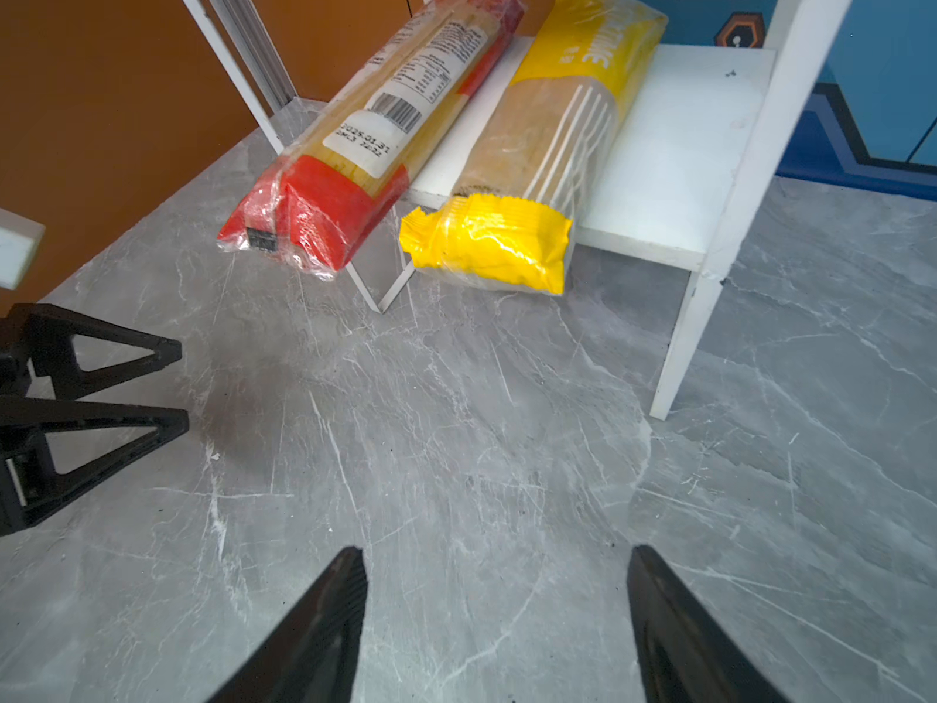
The distance separating the yellow bag at pixel x=502, y=243 from the fingertips is 11.0 centimeters.
